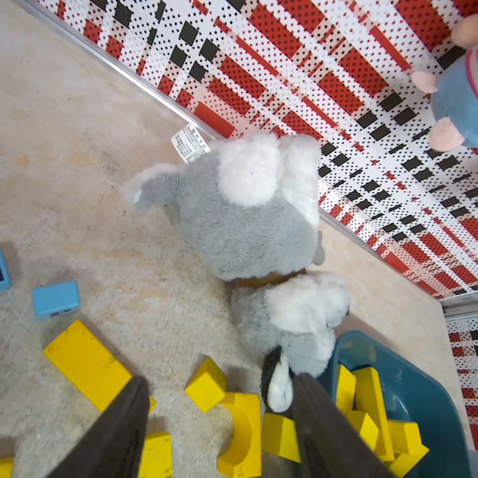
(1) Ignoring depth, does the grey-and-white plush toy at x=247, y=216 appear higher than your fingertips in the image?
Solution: Yes.
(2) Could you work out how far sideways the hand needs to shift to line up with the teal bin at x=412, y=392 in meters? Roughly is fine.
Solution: Right: 0.27 meters.
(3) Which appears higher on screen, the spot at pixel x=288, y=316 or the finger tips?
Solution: The spot at pixel x=288, y=316.
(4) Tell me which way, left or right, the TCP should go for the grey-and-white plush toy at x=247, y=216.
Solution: Right.
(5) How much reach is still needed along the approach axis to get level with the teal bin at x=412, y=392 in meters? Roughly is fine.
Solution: 0.18 meters.
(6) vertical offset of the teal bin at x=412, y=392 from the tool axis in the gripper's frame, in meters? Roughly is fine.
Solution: Down: 0.26 meters.
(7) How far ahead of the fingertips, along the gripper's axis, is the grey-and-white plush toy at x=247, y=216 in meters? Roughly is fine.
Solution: 0.16 meters.
